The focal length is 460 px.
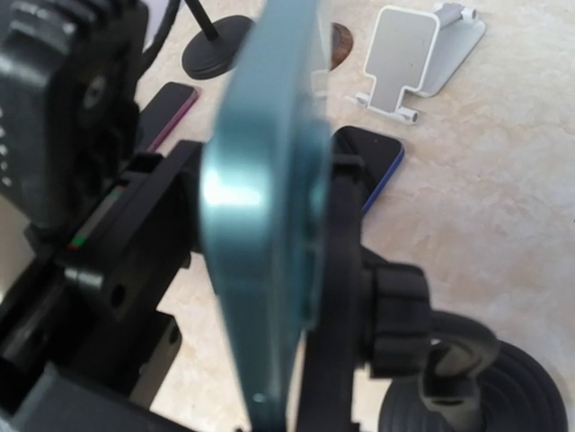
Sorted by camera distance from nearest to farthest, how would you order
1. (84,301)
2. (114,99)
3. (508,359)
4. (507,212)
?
1. (114,99)
2. (84,301)
3. (508,359)
4. (507,212)

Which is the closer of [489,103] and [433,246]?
[433,246]

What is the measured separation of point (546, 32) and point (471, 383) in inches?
15.12

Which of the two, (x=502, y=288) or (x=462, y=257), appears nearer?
(x=502, y=288)

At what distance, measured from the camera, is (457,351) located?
0.115 m

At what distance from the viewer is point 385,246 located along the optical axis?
341 mm

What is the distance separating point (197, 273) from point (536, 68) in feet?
1.161

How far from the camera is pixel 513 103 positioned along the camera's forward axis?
357mm

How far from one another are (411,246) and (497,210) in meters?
0.069

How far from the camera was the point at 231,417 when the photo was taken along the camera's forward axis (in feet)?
1.050

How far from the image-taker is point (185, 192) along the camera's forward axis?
0.525 feet

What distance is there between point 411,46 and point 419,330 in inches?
13.18

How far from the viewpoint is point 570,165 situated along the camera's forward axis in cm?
30.8

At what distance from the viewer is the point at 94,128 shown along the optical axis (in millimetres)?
97

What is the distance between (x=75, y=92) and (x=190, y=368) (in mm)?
314

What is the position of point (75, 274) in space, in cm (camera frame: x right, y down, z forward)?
(-5.8, 1.6, 12.1)

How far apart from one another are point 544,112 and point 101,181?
35.5 centimetres

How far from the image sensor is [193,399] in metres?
0.341

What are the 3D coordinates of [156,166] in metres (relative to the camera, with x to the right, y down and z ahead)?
(-0.044, -0.018, 0.157)

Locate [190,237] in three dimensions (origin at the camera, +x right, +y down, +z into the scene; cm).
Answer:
(-3.5, 0.8, 17.4)

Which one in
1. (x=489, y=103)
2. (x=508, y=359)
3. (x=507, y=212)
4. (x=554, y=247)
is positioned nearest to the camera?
(x=508, y=359)

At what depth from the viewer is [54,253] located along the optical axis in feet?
0.407

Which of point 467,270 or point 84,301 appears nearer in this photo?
point 84,301
